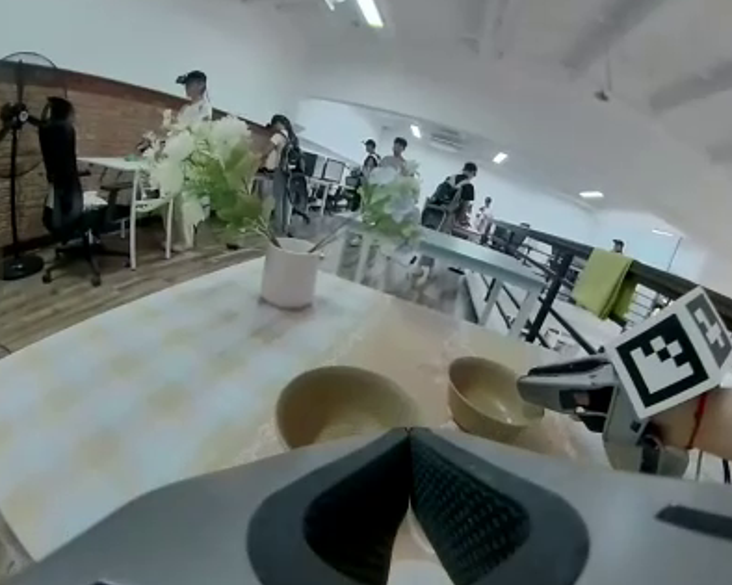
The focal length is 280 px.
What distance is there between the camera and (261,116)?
3.429 meters

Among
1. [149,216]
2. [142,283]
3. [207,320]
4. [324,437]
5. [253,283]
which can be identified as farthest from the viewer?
[149,216]

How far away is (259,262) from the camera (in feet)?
1.855

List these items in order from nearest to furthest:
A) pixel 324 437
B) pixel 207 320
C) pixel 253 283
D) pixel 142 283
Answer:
1. pixel 324 437
2. pixel 207 320
3. pixel 253 283
4. pixel 142 283

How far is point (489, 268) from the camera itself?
1368 millimetres

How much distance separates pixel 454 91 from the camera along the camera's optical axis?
334.6cm

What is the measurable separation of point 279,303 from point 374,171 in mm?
254

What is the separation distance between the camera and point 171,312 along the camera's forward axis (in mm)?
335

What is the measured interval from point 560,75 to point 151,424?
4.938 m

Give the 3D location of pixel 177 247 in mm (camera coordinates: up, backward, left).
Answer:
(399, -2323, 1709)

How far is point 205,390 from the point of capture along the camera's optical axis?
241mm

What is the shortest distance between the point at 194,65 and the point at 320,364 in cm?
349.9

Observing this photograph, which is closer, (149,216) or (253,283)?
(253,283)

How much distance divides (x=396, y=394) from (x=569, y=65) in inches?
186.23

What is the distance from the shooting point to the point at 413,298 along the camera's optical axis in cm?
277.1

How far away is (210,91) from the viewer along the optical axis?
256.2 cm

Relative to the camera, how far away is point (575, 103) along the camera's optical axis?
2.832 meters

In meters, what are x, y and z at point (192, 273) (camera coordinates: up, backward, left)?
(0.145, -2.052, 1.360)

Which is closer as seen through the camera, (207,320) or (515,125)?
(207,320)

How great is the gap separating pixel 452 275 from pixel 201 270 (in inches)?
116.98

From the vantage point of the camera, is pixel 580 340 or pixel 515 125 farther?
pixel 515 125

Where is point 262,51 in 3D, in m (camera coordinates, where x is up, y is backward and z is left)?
(3.039, -2.858, 1.388)

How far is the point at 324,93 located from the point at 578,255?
4288 mm
